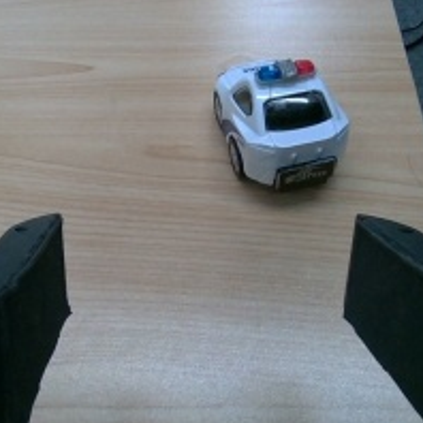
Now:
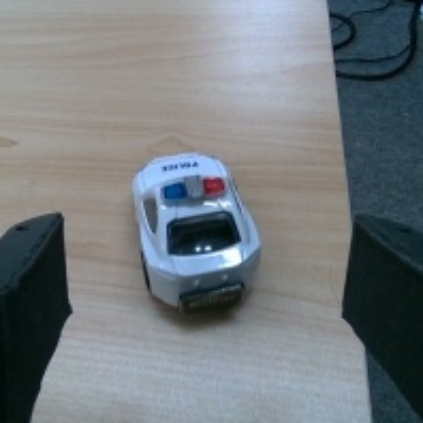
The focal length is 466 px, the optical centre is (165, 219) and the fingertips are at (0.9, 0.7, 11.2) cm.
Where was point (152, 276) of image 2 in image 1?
[248, 156]
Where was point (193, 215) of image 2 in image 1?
[287, 94]
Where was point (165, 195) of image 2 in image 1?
[260, 77]
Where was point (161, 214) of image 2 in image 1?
[256, 96]
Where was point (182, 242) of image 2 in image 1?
[278, 119]
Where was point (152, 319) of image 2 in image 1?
[244, 204]
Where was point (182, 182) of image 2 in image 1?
[275, 64]
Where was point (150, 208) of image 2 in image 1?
[241, 97]
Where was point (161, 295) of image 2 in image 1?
[256, 176]
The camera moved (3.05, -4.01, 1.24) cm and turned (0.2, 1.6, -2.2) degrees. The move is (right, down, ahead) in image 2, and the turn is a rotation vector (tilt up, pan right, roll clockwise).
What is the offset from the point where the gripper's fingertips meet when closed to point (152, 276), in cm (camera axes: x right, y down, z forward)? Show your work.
Same point in image 1: (248, 156)
Lens distortion: small
Corrected for the turn = (248, 156) rotated by (-0.2, -1.6, 2.2) degrees = (237, 161)
Disparity in y = 161 − 276 = -115 px
Pixels from centre = 161 − 219 = -58 px
Depth = (focal length × move down − pixels from centre × move ahead) ÷ disparity = (466 × (-4.01) − (-58) × 1.24) ÷ (-115) = (-1868.66 − (-71.92)) ÷ (-115) = -1796.74 ÷ (-115) = 15.6 cm
Right of the camera = (x − centre x) × depth ÷ focal length = (152 − 165) × 15.6 ÷ 466 = -0.4 cm
Down from the camera = (y − centre y) × depth ÷ focal length = (276 − 219) × 15.6 ÷ 466 = 1.9 cm
Offset = (right, down, depth) − fingertips = (-0.4, 1.9, 15.6) − (0.9, 0.7, 11.2) = (-1.3, 1.2, 4.4) cm
Between the fingers? no
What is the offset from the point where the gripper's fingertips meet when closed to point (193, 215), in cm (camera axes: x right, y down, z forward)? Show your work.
Same point in image 1: (287, 94)
Lens distortion: small
Corrected for the turn = (287, 94) rotated by (-0.2, -1.6, 2.2) degrees = (278, 101)
Disparity in y = 101 − 215 = -114 px
Pixels from centre = 101 − 219 = -118 px
Depth = (focal length × move down − pixels from centre × move ahead) ÷ disparity = (466 × (-4.01) − (-118) × 1.24) ÷ (-114) = (-1868.66 − (-146.32)) ÷ (-114) = -1722.34 ÷ (-114) = 15.1 cm
Right of the camera = (x − centre x) × depth ÷ focal length = (193 − 165) × 15.1 ÷ 466 = 0.9 cm
Down from the camera = (y − centre y) × depth ÷ focal length = (215 − 219) × 15.1 ÷ 466 = -0.1 cm
Offset = (right, down, depth) − fingertips = (0.9, -0.1, 15.1) − (0.9, 0.7, 11.2) = (0.0, -0.8, 3.9) cm
Between the fingers? no
